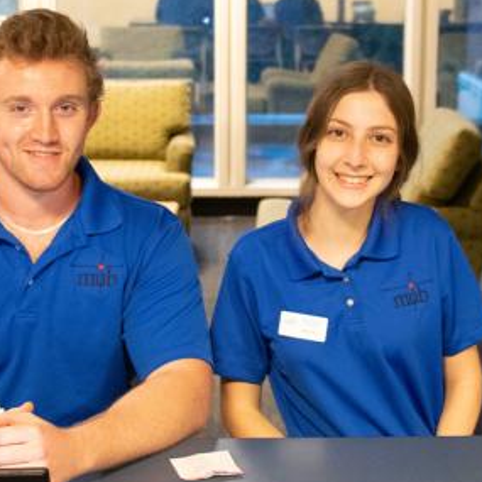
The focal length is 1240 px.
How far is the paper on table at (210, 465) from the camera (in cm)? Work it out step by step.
Edges: (173, 469), (236, 462)
Actual size: about 9.8 cm
Size in the image = sqrt((236 - 173)^2 + (469 - 462)^2) = 63 px
Distance = focal length * actual size / size in the image = 1240 * 9.8 / 63 = 192.9 cm
